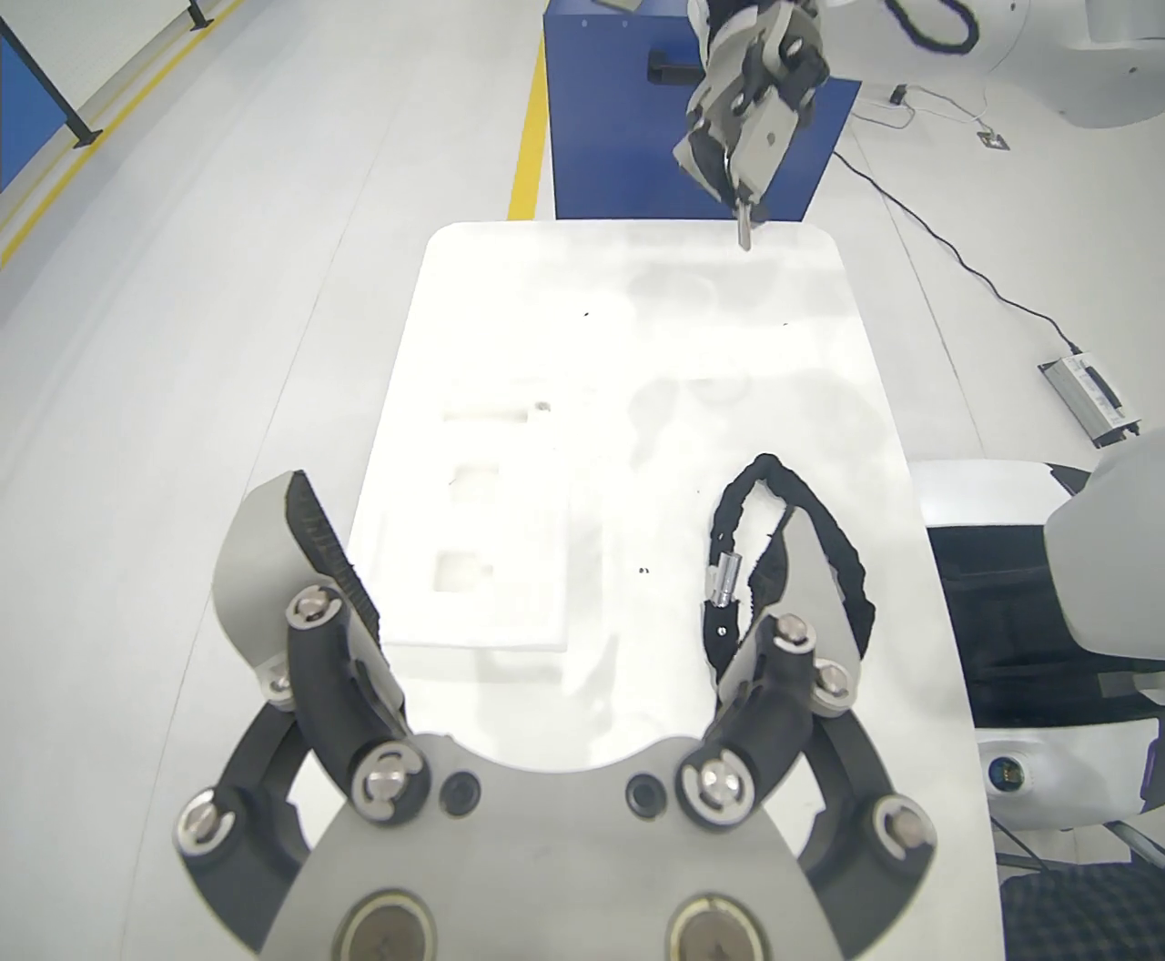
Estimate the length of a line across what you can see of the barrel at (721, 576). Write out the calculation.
Real size ~ 4.8 cm
Edge pixels: (715, 605), (727, 552)
Apparent size = sqrt((727 - 715)**2 + (605 - 552)**2) = 54 px
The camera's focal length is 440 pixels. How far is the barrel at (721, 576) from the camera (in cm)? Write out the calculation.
Depth = focal length * real size / apparent size = 440 * 4.8 / 54 = 39.1 cm
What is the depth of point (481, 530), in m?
0.42
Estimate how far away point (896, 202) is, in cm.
152.1
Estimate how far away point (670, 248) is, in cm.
61.5
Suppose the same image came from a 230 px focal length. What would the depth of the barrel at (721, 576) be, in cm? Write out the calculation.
Depth = focal length * real size / apparent size = 230 * 4.8 / 54 = 20.4 cm
